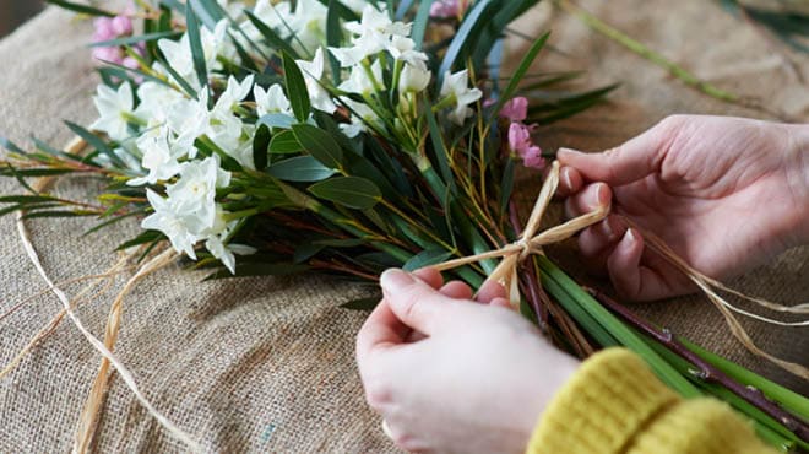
**Question:** is the white narcissus flower at pixel x=186, y=58 thinner than 0.07 m across
A) No
B) Yes
**Answer:** B)

**Question:** Please tell me the depth of the green leaf at pixel x=135, y=39 as seen from the camera.
A) 0.332 m
B) 0.723 m
**Answer:** B)

